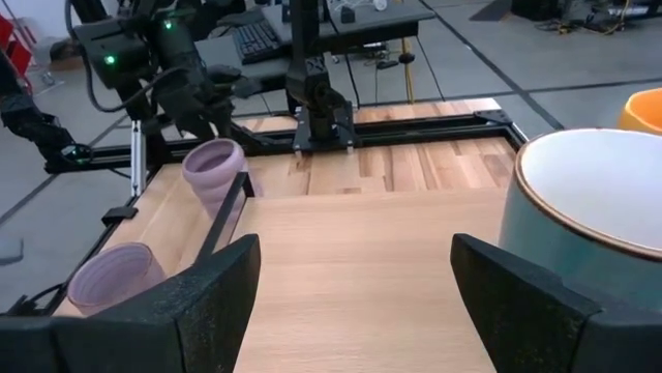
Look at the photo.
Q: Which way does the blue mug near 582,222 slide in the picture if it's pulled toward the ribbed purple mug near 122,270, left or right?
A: Left.
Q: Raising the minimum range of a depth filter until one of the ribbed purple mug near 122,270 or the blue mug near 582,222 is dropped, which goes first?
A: The blue mug.
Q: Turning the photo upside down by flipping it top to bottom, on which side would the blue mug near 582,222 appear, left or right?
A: Right.
